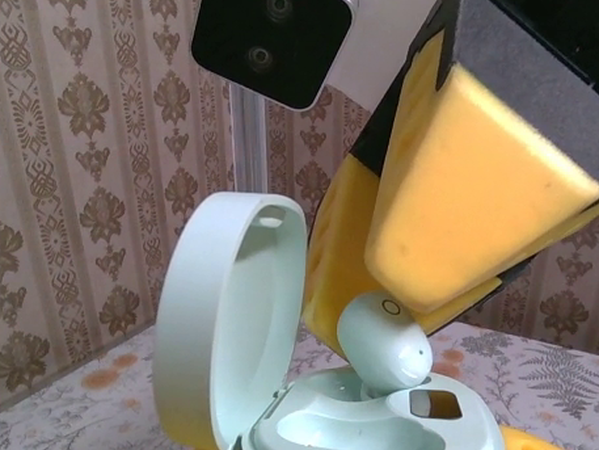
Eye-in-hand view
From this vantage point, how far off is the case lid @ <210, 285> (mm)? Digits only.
62

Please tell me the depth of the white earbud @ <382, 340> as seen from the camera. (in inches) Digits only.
3.6

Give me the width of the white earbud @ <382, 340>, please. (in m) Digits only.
0.014

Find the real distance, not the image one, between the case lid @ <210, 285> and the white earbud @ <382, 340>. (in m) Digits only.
0.038

